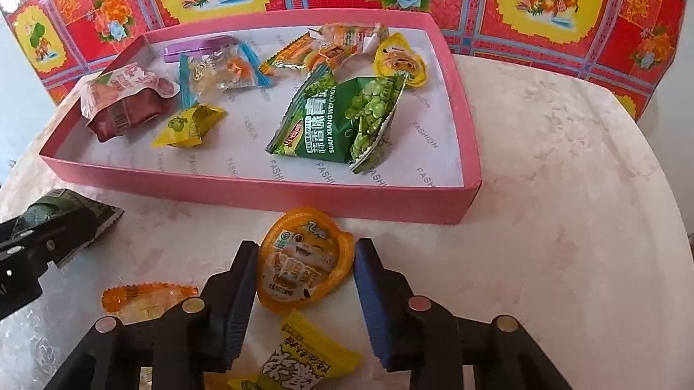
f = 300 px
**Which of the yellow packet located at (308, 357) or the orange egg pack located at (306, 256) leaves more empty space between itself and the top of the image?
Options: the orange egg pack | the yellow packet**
the yellow packet

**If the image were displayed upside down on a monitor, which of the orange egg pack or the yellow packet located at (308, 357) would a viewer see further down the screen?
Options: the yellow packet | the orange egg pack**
the orange egg pack

